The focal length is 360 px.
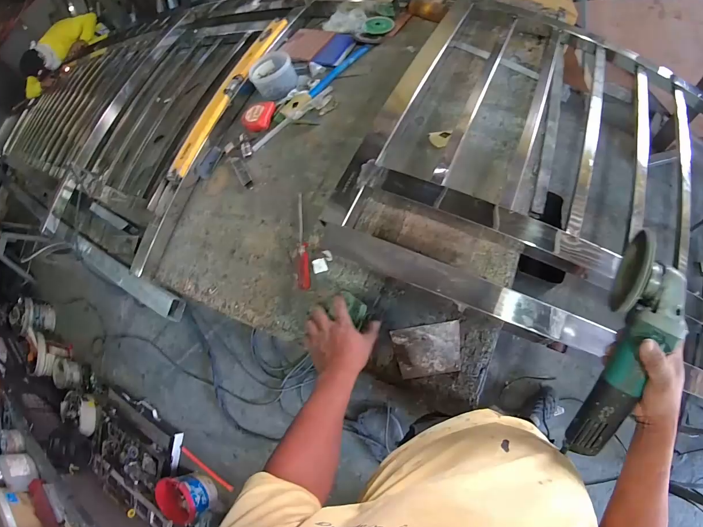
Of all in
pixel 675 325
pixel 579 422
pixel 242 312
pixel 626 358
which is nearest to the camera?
pixel 675 325

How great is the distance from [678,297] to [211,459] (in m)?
1.55

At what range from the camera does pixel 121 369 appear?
4.848 ft

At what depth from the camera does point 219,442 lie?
1.26 meters

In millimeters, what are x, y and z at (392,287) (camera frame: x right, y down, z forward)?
(75, 44, 644)

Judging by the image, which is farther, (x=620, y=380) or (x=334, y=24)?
(x=334, y=24)

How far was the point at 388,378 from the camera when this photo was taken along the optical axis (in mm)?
590

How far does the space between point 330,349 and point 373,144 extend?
0.38 meters

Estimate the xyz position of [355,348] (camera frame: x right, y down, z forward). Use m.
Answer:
(0.005, 0.133, 0.542)

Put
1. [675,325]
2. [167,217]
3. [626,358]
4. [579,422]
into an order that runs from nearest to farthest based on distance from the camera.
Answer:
1. [675,325]
2. [626,358]
3. [579,422]
4. [167,217]

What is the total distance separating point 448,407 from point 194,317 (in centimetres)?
125.5

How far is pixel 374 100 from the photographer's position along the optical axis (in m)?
0.77

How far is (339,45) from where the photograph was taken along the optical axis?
829 millimetres

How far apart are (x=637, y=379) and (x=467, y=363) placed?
309mm

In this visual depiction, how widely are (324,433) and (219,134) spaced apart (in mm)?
771

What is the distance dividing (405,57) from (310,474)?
920 mm

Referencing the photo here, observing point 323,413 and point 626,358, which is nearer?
point 626,358

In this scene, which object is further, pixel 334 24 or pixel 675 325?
pixel 334 24

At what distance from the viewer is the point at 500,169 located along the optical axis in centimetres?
64.5

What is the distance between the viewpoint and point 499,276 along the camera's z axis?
0.60m

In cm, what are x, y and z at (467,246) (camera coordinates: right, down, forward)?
(21.2, -3.3, 62.8)

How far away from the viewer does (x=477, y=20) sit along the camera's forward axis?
81.8cm

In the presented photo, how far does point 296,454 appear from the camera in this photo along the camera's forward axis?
0.39m
